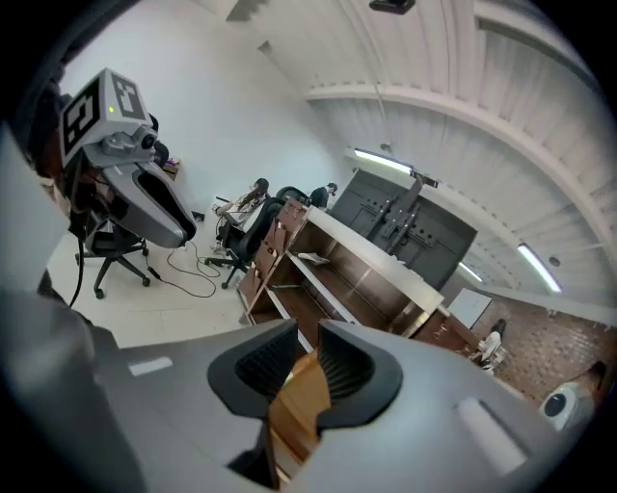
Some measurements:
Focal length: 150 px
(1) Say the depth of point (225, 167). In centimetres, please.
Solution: 188.9
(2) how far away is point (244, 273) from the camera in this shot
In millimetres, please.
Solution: 1675
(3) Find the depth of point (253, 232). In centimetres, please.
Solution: 117.0
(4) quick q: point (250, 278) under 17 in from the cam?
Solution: no
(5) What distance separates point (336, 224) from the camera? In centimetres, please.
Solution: 68.2
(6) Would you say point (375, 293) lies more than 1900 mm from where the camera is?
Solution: no
